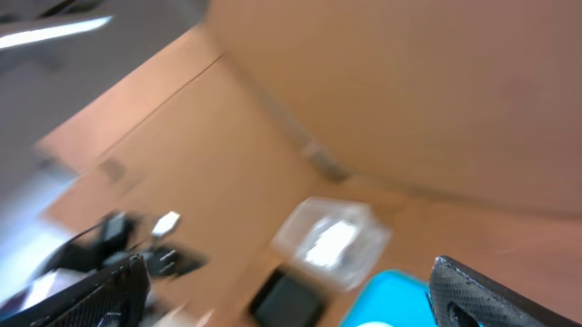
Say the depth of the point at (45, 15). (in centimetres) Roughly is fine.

266 centimetres.

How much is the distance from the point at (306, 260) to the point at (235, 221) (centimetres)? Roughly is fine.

38 centimetres.

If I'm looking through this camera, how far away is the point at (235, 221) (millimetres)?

1160 millimetres.

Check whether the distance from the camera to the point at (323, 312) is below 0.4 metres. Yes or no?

No.

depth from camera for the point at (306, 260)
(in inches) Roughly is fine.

35 inches.

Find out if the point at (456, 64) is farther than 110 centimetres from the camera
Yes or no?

No.

